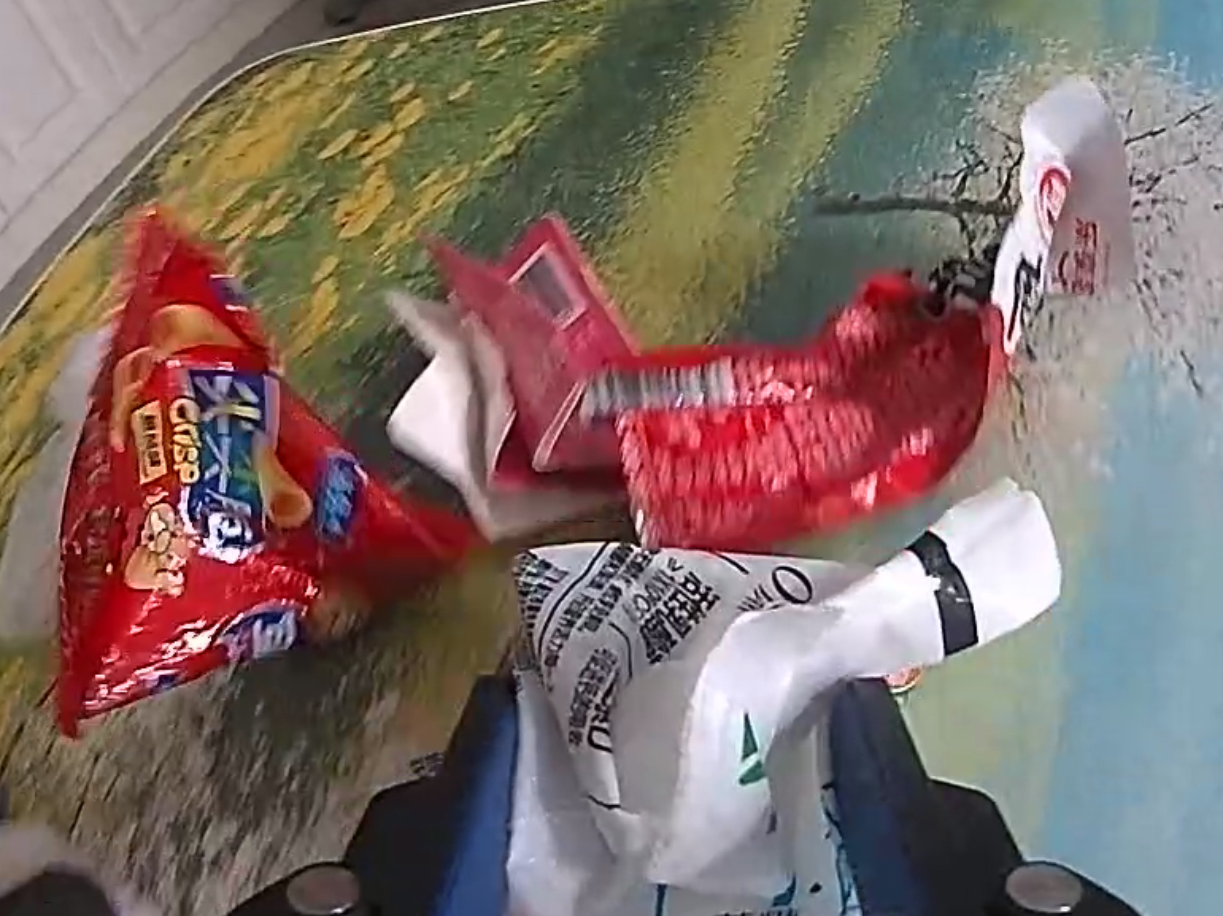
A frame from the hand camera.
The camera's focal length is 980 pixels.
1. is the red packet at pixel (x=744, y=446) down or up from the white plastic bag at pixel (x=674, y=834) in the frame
Up.
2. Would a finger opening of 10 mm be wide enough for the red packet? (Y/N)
N.
